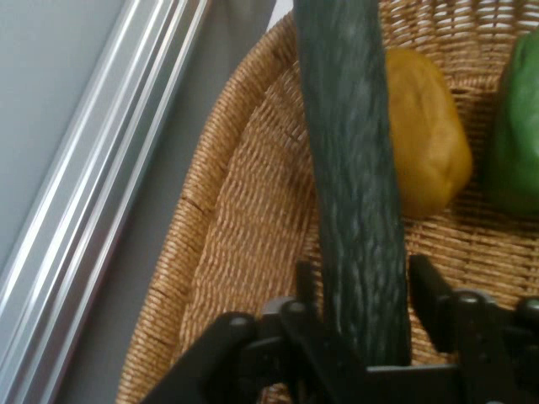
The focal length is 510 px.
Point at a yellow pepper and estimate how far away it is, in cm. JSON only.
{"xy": [425, 143], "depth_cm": 23.5}
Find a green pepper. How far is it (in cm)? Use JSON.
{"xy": [518, 143], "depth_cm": 22.0}
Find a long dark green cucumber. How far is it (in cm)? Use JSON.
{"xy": [349, 151], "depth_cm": 16.4}
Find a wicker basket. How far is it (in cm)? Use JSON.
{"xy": [220, 253], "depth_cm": 28.1}
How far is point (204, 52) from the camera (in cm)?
39.2
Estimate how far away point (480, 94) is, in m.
0.289
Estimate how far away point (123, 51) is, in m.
0.383
